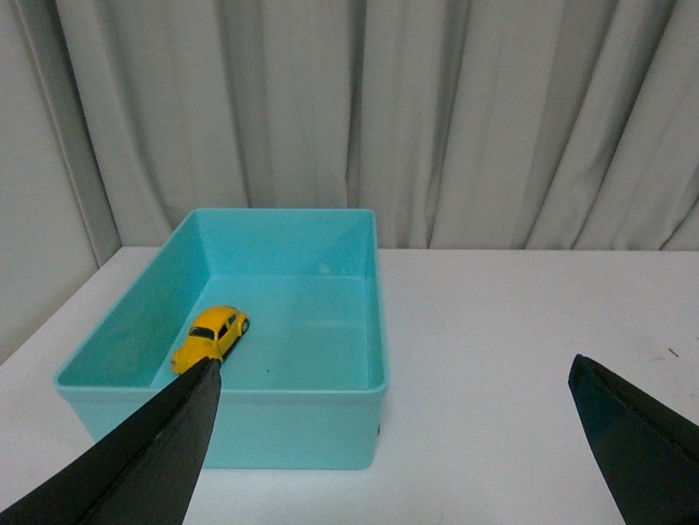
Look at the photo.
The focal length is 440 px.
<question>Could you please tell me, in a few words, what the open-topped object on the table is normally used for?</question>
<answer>Holding or storing things.</answer>
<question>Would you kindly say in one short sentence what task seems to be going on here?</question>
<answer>The gripper seems to be either picking an item from an open container or has just placed it there.</answer>
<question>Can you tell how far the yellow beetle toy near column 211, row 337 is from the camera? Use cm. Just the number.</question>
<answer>43.2</answer>
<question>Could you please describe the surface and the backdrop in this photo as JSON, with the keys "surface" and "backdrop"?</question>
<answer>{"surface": "white tabletop", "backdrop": "grey curtains"}</answer>
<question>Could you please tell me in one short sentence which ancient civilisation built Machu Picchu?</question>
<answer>Machu Picchu was built by the Inca civilisation.</answer>
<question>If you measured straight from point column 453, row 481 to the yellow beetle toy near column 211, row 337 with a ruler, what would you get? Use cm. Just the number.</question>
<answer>25.8</answer>
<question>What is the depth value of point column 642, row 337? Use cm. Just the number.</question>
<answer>50.9</answer>
